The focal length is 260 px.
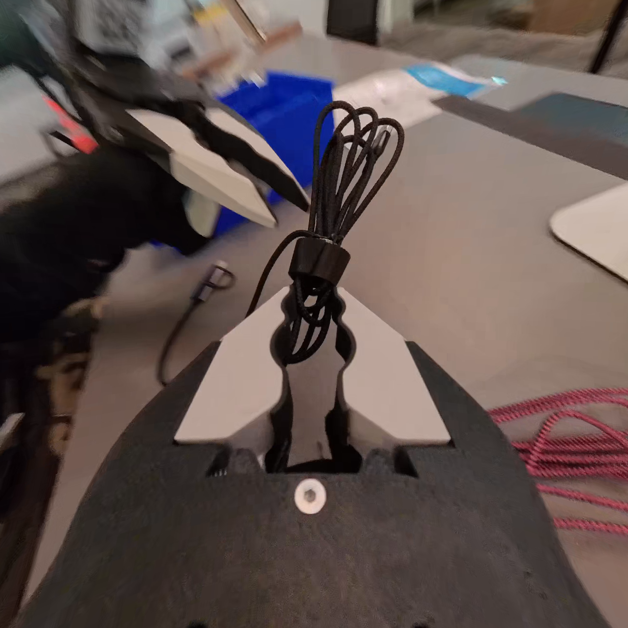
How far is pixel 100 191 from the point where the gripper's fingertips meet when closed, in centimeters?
19.6

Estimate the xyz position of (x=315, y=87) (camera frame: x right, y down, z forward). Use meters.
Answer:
(0.002, -0.304, 0.354)

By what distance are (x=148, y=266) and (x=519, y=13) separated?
13.214 feet

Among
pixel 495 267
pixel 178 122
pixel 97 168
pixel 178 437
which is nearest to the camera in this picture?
pixel 178 437

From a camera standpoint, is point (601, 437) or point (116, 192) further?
point (116, 192)

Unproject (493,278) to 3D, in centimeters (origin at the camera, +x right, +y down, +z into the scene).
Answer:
(15.4, -3.0, 22.7)

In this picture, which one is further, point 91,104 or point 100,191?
point 100,191

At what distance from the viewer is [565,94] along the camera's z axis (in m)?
0.371

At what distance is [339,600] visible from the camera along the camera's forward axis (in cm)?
3.8

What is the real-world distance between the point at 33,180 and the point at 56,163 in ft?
1.653

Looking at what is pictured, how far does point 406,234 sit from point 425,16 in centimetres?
539.4

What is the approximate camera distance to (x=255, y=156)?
0.182 m

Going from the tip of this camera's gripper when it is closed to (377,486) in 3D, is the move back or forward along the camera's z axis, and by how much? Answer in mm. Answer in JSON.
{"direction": "back", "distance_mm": 102}

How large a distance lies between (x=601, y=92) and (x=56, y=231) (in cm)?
66.2

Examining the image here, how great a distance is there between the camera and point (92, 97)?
15.3cm

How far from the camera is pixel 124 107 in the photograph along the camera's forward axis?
0.157 metres

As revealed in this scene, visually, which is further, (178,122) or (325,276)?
(178,122)

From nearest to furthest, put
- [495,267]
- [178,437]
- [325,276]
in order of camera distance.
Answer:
[178,437]
[325,276]
[495,267]

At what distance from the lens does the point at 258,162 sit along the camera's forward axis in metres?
0.183

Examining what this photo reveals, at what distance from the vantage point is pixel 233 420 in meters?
0.067

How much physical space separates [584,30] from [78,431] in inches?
144.95

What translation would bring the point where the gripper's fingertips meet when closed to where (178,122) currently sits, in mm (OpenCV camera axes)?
(-86, -105, 13)

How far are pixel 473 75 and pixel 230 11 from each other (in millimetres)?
797

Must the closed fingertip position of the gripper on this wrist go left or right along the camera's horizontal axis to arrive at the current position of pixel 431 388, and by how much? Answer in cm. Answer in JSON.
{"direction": "right", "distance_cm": 3.3}

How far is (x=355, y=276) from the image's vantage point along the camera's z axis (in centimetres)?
26.7

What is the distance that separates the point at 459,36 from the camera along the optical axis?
2.810 metres

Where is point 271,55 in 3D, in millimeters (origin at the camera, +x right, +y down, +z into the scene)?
(-187, -1130, 1152)
